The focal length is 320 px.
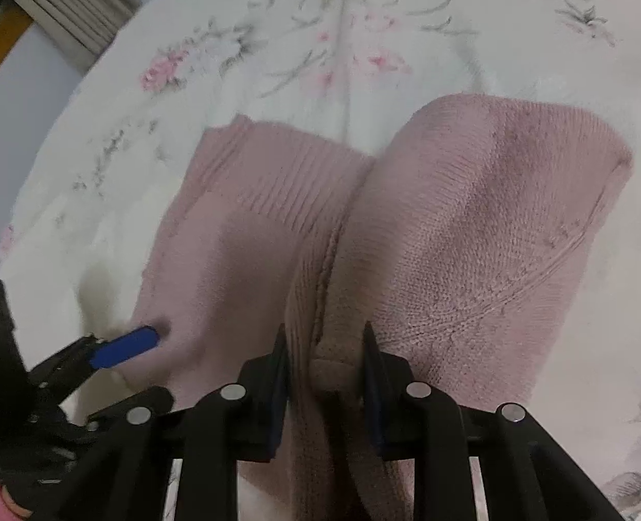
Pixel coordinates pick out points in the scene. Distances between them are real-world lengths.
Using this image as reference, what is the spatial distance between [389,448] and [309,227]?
0.547 ft

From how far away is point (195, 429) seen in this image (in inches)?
2.46

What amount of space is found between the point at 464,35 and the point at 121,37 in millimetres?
775

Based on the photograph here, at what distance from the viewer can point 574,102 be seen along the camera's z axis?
0.586ft

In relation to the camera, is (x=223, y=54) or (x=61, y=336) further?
(x=223, y=54)

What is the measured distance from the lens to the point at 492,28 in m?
0.227

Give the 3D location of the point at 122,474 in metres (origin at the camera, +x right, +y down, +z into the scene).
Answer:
(-0.041, 0.045, 0.045)

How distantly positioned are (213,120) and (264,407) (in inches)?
12.39

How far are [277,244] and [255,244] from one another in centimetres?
1.8

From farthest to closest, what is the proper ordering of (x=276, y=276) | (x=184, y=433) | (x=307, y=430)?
1. (x=276, y=276)
2. (x=307, y=430)
3. (x=184, y=433)

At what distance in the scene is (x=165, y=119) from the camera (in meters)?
0.337

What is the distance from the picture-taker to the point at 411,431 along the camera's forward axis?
0.218 ft

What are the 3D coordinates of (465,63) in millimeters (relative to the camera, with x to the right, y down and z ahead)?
(136, -184, 231)

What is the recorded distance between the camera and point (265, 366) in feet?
0.306

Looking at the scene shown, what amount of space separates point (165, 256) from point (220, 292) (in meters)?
0.069

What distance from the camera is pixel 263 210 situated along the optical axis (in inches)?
9.17

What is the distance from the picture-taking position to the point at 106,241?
30.7cm

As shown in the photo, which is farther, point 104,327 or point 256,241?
point 104,327

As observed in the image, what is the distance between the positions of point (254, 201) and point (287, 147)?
0.052 meters

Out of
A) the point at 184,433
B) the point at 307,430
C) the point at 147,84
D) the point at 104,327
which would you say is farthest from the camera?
the point at 147,84

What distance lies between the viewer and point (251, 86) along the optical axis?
304 millimetres

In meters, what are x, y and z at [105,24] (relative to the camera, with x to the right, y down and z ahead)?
(-0.798, -0.854, 0.706)

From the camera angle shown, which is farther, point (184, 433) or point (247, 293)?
point (247, 293)
